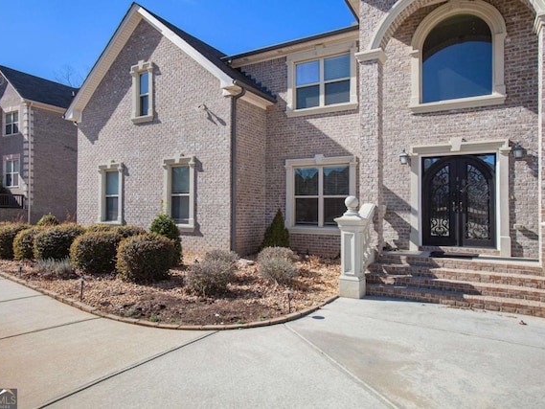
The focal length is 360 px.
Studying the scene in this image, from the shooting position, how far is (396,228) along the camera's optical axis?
30.6 ft

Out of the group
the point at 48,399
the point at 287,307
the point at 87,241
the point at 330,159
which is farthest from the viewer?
the point at 330,159

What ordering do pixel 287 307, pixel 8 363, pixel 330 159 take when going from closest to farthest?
pixel 8 363
pixel 287 307
pixel 330 159

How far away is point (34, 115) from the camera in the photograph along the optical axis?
65.2 feet

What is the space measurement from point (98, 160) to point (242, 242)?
7.05 metres

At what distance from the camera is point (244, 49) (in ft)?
40.8

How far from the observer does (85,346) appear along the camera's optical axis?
424 cm

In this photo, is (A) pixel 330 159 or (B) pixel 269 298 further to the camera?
(A) pixel 330 159

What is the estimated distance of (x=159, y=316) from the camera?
5.28m

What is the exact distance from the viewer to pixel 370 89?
26.6 feet

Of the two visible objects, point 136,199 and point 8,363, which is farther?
point 136,199

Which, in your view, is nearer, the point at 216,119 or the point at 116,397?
the point at 116,397

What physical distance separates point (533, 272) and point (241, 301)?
5142 mm

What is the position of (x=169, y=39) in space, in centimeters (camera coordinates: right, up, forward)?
(-342, 544, 1193)

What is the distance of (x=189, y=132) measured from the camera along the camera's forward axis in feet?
37.5

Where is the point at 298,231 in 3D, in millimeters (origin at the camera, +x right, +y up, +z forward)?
(784, -820, 11144)

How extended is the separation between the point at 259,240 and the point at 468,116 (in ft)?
21.7

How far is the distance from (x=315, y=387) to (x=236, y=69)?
11.3m

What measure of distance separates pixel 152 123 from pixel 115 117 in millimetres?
2005

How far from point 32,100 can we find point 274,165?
1622 cm

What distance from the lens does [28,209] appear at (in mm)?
19217

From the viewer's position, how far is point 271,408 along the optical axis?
9.91 feet

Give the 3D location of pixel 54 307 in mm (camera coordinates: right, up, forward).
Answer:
(-3554, -1683, 5824)
